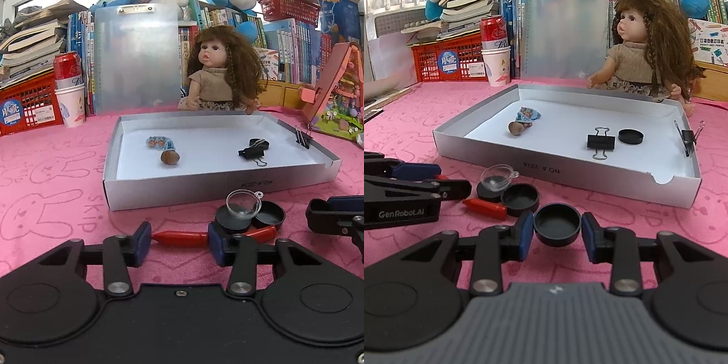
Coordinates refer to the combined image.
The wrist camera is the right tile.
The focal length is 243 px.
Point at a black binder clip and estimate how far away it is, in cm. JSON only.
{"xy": [600, 141], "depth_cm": 28.7}
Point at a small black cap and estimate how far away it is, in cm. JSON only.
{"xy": [557, 222], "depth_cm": 16.0}
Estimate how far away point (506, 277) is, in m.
0.153
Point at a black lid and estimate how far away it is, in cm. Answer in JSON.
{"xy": [630, 137], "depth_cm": 30.3}
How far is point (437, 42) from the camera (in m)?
0.652
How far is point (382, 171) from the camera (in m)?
0.187
